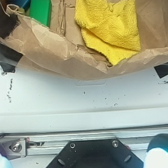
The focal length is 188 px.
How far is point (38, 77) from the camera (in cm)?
28.2
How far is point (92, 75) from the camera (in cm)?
16.6
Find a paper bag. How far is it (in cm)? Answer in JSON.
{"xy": [68, 63], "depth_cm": 16.5}
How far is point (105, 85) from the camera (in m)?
0.278
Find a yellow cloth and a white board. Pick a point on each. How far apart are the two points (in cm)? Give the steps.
Yellow cloth: at (108, 23), depth ≈ 26.0 cm
White board: at (96, 100), depth ≈ 27.7 cm
Difference across the image ≈ 11.0 cm
Depth difference = 27.7 - 26.0 = 1.7 cm
Straight-line distance = √(difference across the image² + depth difference²) = √(11.0² + 1.7²) = 11.1 cm
